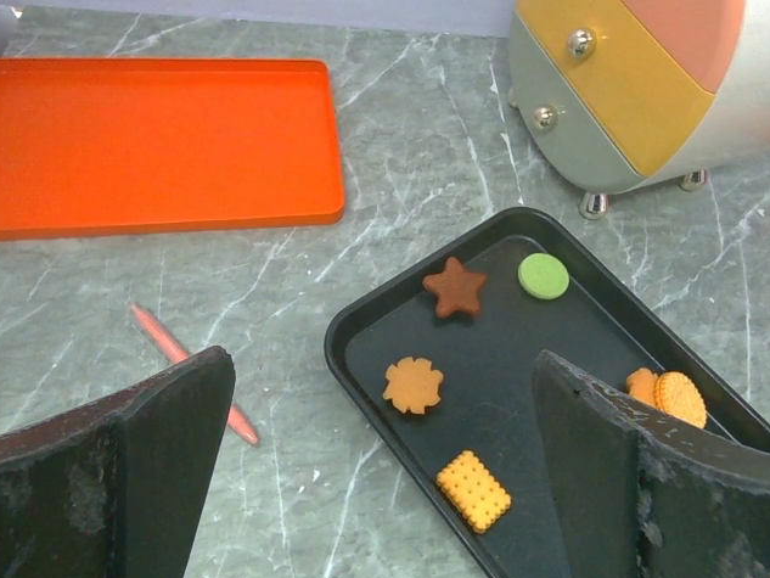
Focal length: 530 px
[request] Holding the gripper still, which way must the brown star be shifted, right or left as the camera sees it, to end up at the gripper?
A) left B) right
[reply] A)
[request] A hand reaching in from which edge of the photo is less likely to knock the green round, left or right?
A) left B) right
[reply] A)
